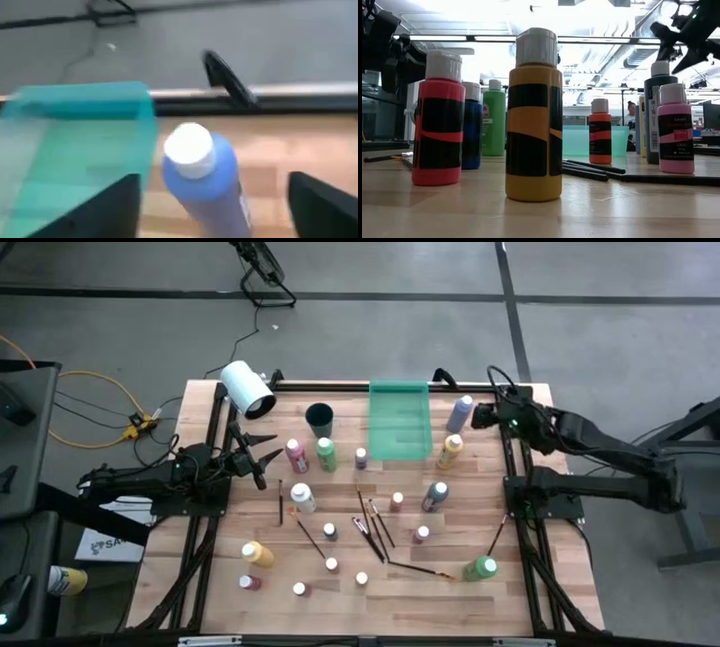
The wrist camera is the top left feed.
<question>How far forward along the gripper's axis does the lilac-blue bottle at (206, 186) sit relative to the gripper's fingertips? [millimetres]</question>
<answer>78</answer>
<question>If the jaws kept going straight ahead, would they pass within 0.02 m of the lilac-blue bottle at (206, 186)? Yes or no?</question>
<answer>no</answer>
